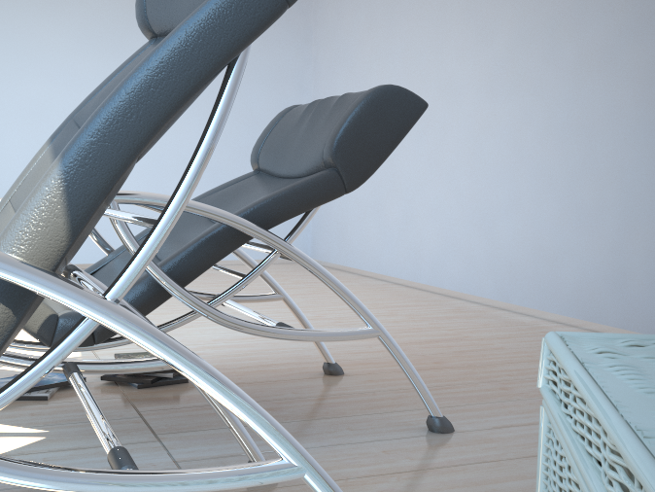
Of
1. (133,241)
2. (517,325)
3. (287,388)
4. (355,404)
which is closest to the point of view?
(133,241)

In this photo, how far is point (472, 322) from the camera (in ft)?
14.3

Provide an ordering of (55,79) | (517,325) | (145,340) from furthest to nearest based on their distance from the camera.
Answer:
(55,79) > (517,325) > (145,340)

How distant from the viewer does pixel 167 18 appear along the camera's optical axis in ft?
5.27

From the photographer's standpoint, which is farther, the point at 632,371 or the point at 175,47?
the point at 175,47

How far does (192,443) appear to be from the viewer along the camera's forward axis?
225 cm

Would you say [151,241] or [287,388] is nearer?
[151,241]

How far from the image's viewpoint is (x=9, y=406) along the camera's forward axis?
8.49 ft

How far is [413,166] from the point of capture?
5.75 m

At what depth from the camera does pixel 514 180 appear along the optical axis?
15.5 feet

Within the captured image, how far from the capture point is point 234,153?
7.14 metres

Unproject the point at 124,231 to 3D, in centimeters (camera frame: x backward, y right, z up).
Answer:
(-203, -48, 3)

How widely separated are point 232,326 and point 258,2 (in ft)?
3.74

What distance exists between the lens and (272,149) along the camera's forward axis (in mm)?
2774

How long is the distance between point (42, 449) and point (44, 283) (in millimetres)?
1298

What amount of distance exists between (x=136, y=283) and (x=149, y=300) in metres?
0.06

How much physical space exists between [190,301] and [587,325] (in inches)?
103

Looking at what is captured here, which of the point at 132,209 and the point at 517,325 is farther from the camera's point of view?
the point at 132,209

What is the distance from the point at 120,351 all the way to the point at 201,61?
2.53 m

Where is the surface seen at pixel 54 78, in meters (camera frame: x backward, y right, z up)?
(-6.55, -2.08, 1.28)

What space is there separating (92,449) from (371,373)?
1226 mm

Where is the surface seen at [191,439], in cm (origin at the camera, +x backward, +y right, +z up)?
(-229, -37, -52)

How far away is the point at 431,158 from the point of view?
553 centimetres
